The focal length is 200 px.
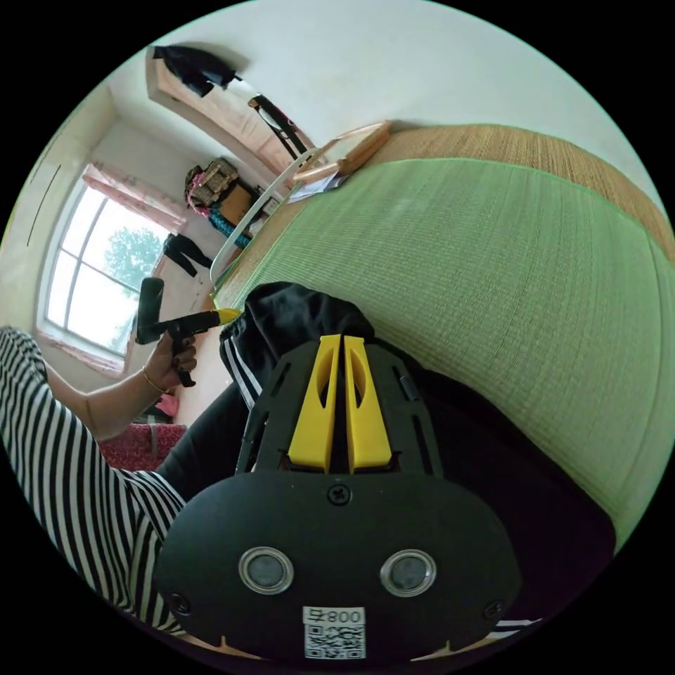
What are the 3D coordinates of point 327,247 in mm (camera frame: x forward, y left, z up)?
(393, 26, 209)

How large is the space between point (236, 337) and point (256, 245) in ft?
1.542

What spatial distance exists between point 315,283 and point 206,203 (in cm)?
192.3

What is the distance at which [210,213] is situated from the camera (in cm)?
145.2

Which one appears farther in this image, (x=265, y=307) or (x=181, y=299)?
(x=181, y=299)

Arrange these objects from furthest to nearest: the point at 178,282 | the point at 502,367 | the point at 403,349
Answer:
the point at 178,282, the point at 403,349, the point at 502,367

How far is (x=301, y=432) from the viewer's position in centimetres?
6.7

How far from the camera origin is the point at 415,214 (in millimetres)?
285

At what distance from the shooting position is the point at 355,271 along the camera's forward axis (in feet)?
1.055

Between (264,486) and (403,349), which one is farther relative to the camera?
(403,349)

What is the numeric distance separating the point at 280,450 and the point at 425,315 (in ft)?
0.726

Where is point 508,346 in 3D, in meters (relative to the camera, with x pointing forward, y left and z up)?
(0.159, -0.175, -0.002)

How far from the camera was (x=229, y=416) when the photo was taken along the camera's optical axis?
1.128ft

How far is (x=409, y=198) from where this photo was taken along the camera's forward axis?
30.5 cm

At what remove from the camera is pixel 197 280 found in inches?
84.63

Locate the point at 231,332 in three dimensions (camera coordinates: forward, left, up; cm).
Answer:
(40.5, 24.3, 2.8)

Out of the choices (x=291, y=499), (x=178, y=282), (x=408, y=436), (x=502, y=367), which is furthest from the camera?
(x=178, y=282)

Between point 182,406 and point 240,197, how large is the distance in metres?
2.686

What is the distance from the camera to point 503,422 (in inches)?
5.40

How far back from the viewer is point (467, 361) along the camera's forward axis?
0.598ft

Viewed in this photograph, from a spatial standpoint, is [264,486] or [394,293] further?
[394,293]

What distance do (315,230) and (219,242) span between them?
96.95 inches

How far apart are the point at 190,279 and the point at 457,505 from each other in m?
3.004
